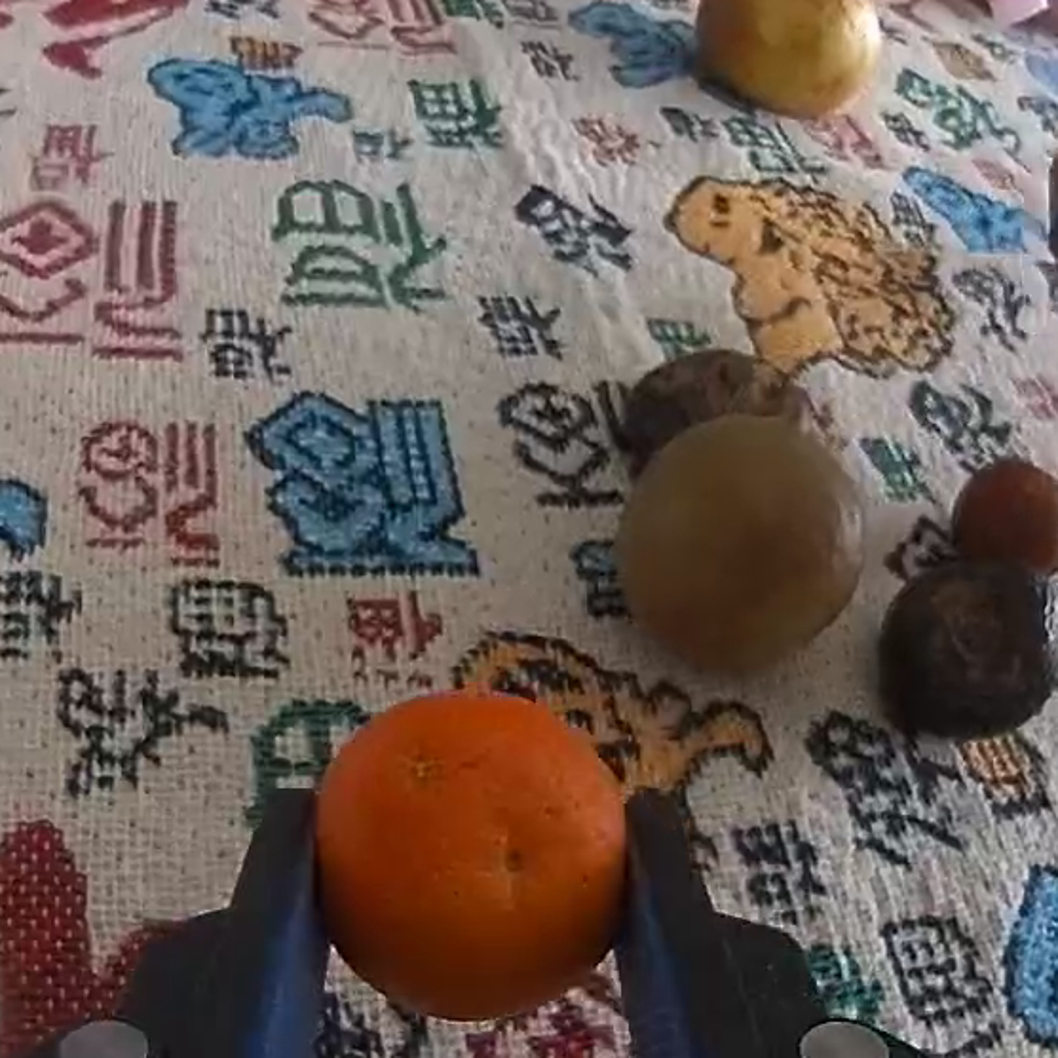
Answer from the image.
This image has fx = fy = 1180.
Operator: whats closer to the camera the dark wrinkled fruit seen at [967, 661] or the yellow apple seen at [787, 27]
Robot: dark wrinkled fruit
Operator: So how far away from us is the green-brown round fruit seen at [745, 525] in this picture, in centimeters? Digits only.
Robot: 21.0
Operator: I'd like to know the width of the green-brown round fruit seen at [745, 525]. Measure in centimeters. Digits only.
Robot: 5.0
